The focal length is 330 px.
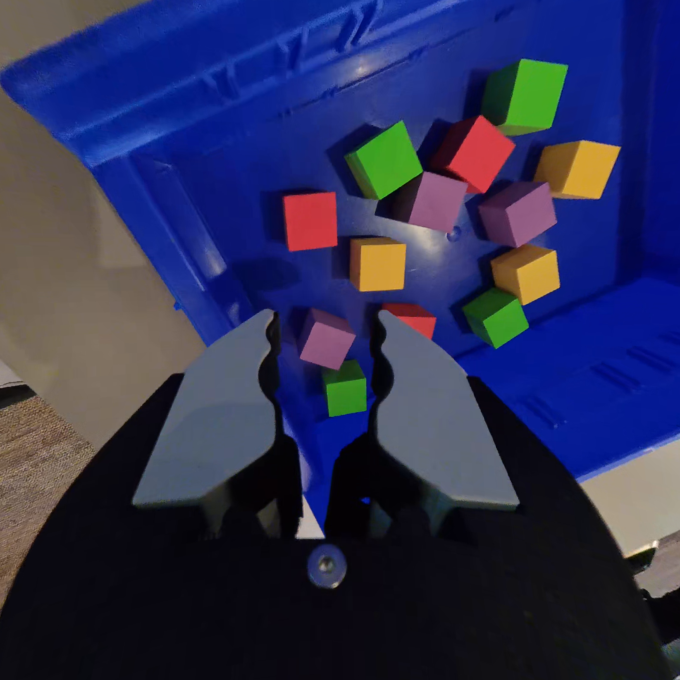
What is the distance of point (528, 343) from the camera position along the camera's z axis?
0.785 feet

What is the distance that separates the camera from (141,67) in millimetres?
76

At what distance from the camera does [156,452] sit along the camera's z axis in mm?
70

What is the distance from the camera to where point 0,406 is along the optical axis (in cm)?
42.5

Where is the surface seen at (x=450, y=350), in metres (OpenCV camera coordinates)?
(0.079, 0.007, 0.244)

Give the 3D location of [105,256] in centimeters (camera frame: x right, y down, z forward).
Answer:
(-12.5, -4.4, 17.1)

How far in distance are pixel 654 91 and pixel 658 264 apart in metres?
0.106

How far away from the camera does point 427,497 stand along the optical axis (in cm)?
6.6

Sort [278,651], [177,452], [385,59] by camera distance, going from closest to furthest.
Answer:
[278,651] → [177,452] → [385,59]

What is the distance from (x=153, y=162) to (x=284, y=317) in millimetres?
102

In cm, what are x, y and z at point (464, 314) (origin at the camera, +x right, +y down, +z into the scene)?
(8.5, -1.8, 23.2)

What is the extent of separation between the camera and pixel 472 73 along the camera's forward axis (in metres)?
0.172

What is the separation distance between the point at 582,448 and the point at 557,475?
0.439ft

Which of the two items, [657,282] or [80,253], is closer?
[80,253]

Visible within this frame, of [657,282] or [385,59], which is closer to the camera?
[385,59]

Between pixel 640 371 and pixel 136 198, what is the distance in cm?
26.7

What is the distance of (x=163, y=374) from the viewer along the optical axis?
0.205 m

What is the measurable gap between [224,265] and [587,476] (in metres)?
0.212

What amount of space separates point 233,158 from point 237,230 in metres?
0.035

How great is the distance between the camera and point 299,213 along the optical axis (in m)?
0.158

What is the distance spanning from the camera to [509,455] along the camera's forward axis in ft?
0.242

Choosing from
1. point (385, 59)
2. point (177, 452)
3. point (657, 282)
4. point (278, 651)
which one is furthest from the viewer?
point (657, 282)
